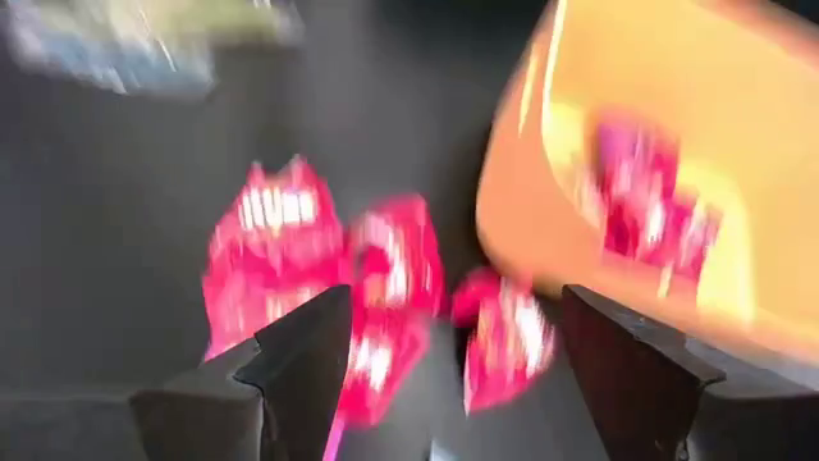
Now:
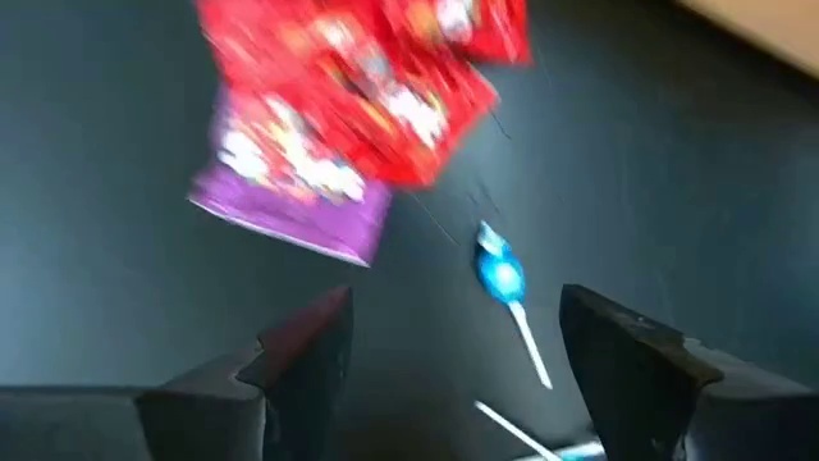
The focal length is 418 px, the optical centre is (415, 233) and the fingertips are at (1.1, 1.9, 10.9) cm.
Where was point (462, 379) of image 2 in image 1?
out of view
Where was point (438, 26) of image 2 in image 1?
[383, 299]
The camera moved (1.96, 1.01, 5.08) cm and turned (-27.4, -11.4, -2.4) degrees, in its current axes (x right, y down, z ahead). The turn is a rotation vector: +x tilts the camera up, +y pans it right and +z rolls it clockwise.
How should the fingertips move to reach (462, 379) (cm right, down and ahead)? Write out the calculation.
In image 1: out of view, so can't triangulate
Estimated depth ≈ 20.7 cm
Right of the camera = (x − centre x) × depth ÷ focal length = (462 − 415) × 20.7 ÷ 418 = 2.3 cm
Down from the camera = (y − centre y) × depth ÷ focal length = (379 − 233) × 20.7 ÷ 418 = 7.2 cm
From the fingertips = (right, down, depth) − fingertips = (2.3, 7.2, 20.7) − (1.1, 1.9, 10.9) = (1.2, 5.3, 9.8) cm
Between the fingers? no
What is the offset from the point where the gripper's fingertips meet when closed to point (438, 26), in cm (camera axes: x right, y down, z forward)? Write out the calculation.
In image 1: (383, 299)
Lens distortion: small
With the camera's turn undone = (383, 299) rotated by (27.4, 11.4, 2.4) degrees = (470, 93)
Disparity in y = 93 − 26 = 67 px
Pixels from centre = 93 − 233 = -140 px
Depth = (focal length × move down − pixels from centre × move ahead) ÷ disparity = (418 × 1.01 − (-140) × 5.08) ÷ 67 = (422.18 − (-711.2)) ÷ 67 = 1133.38 ÷ 67 = 16.9 cm
Right of the camera = (x − centre x) × depth ÷ focal length = (438 − 415) × 16.9 ÷ 418 = 0.9 cm
Down from the camera = (y − centre y) × depth ÷ focal length = (26 − 233) × 16.9 ÷ 418 = -8.4 cm
From the fingertips = (right, down, depth) − fingertips = (0.9, -8.4, 16.9) − (1.1, 1.9, 10.9) = (-0.2, -10.3, 6.0) cm
Between the fingers? no
